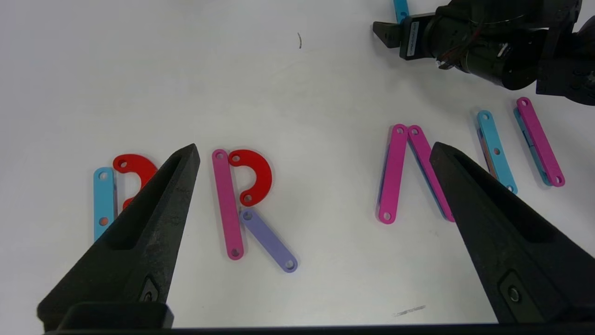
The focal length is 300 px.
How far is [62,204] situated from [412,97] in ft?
1.506

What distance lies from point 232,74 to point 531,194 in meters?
0.428

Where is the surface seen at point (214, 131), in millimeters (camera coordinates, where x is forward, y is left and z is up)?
(377, 100, 42)

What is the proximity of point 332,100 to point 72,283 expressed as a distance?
376 mm

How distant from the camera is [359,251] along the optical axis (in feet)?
1.135

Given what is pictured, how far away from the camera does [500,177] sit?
381 millimetres

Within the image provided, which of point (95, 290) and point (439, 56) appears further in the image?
point (439, 56)

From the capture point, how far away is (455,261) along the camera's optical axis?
13.87 inches

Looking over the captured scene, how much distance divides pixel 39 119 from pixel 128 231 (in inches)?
15.59

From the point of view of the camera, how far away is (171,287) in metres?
0.316

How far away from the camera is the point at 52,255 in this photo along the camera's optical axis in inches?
12.38

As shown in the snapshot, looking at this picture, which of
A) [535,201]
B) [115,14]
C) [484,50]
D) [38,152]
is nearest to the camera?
[484,50]

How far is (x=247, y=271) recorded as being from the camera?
0.328 meters

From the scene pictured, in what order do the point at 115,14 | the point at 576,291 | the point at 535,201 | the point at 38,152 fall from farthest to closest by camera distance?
1. the point at 115,14
2. the point at 535,201
3. the point at 38,152
4. the point at 576,291

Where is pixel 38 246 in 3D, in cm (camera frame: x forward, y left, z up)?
(31.6, 27.2, -8.7)

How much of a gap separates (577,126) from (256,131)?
46.5 centimetres

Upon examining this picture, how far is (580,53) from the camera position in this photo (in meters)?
0.272

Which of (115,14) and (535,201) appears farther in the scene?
(115,14)

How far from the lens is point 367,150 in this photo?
1.277 feet

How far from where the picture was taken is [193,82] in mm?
398

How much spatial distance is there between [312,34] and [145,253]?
434 mm

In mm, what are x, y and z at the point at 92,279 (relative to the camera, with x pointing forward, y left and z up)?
(66, 45, -25)

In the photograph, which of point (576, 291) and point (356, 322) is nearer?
point (576, 291)
